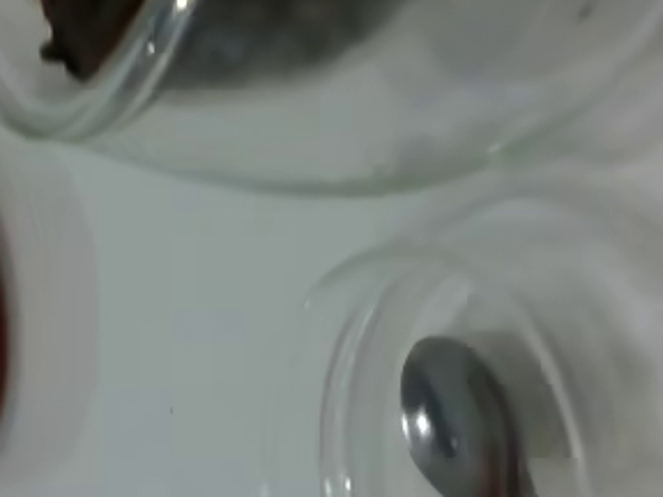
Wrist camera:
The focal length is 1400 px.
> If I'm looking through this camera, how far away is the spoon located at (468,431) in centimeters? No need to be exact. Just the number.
21
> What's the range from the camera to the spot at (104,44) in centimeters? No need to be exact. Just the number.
16
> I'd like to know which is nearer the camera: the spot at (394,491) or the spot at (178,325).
spot at (394,491)
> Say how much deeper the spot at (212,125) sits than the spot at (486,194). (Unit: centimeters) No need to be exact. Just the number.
6
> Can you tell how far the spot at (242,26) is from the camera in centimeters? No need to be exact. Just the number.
15
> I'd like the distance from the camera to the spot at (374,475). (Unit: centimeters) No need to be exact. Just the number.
25
